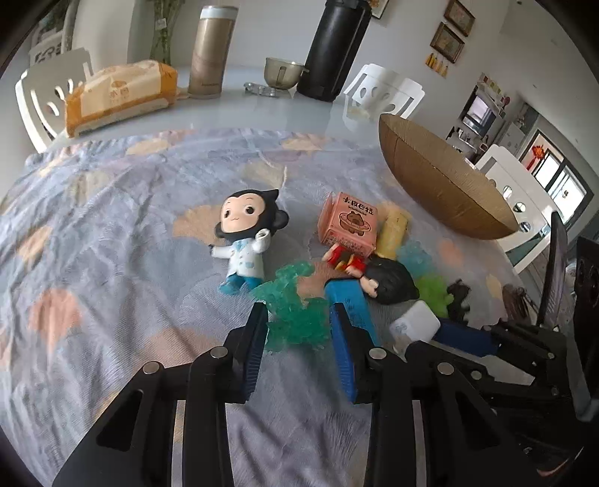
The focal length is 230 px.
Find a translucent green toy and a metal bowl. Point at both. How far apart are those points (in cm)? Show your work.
Translucent green toy: pixel (300, 321), depth ≈ 11.2 cm
Metal bowl: pixel (281, 73), depth ≈ 44.0 cm
Difference across the image ≈ 46.8 cm
Depth difference = 44.0 − 11.2 = 32.8 cm
Straight-line distance = √(difference across the image² + depth difference²) = √(46.8² + 32.8²) = 57.1 cm
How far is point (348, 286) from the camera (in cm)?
14.7
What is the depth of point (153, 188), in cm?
16.7
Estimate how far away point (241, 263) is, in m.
0.130
